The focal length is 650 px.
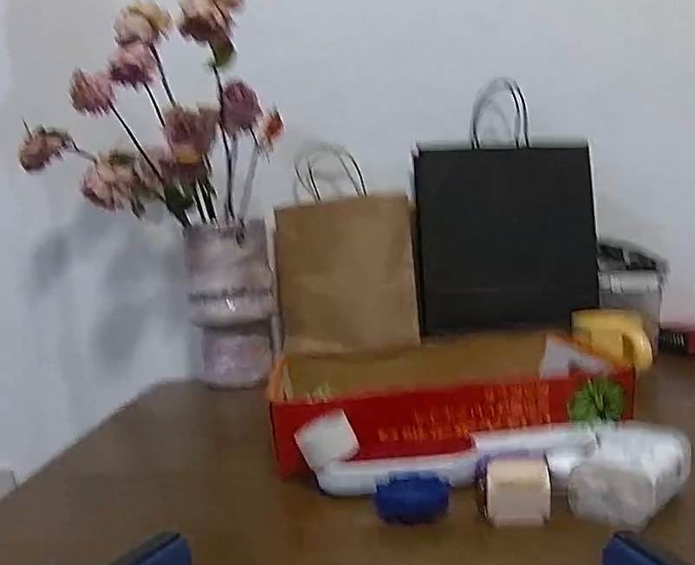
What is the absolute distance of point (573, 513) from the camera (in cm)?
41.2

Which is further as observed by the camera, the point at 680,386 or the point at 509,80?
the point at 509,80

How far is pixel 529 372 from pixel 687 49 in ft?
2.189

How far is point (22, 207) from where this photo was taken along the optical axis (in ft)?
3.453

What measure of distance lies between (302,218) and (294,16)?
34.3cm

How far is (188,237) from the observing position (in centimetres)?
92.6

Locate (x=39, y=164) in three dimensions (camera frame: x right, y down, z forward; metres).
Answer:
(-0.455, -0.187, 0.875)

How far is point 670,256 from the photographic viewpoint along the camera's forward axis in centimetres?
99.6

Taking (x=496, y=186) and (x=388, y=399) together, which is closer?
(x=388, y=399)

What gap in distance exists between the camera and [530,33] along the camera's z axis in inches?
38.67

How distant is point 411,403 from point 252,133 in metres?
0.540

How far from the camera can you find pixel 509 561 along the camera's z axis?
35.9 centimetres

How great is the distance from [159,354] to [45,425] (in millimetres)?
275

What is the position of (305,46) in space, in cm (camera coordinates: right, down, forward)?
(-7.2, -38.6, 100.6)

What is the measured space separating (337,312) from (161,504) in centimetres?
50.3

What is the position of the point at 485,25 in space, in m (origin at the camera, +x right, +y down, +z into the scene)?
(0.215, -0.426, 0.986)

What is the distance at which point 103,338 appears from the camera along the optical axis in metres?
1.061

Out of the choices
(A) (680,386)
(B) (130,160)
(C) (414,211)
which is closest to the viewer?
(A) (680,386)

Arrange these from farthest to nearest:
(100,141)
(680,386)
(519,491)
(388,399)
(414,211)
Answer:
(100,141) > (414,211) > (680,386) > (388,399) > (519,491)

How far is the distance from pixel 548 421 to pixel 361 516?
0.647ft

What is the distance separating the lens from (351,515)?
450 mm

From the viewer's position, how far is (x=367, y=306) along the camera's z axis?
37.40 inches

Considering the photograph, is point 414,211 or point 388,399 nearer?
point 388,399
